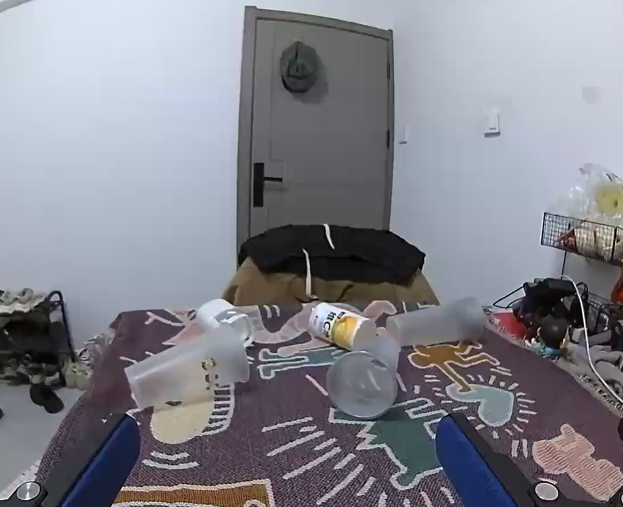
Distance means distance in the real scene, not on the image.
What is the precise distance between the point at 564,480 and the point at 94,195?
80.52 inches

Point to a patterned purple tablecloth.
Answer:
(312, 464)

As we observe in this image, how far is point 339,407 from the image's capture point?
1.323 ft

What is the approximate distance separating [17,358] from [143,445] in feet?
6.181

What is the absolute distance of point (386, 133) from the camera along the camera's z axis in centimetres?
199.6

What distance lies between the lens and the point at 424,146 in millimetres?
1703

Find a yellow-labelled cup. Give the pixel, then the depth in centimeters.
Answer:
(337, 327), 57.3 centimeters

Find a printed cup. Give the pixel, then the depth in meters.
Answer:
(188, 372), 0.397 meters

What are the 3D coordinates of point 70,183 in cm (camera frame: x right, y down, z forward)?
(-126.1, -42.8, 155.0)

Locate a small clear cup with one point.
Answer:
(363, 385)

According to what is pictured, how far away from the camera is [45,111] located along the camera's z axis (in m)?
1.420

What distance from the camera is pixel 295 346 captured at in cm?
58.7

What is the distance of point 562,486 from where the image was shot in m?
0.250

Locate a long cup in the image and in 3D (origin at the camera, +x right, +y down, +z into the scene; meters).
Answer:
(435, 321), at (0.230, 0.119, 0.615)

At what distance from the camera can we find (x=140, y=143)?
1.635 metres

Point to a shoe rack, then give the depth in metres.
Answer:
(22, 334), 1.400 metres

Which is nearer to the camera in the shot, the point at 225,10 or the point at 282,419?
the point at 282,419

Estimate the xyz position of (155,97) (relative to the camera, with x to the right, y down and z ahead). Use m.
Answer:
(-0.788, -0.855, 1.611)

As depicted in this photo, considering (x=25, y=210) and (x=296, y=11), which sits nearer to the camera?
(x=25, y=210)

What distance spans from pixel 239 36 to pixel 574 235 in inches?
71.17

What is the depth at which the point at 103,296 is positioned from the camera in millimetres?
1701

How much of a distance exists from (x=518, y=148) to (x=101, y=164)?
1901mm

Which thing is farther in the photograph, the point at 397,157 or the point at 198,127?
the point at 397,157
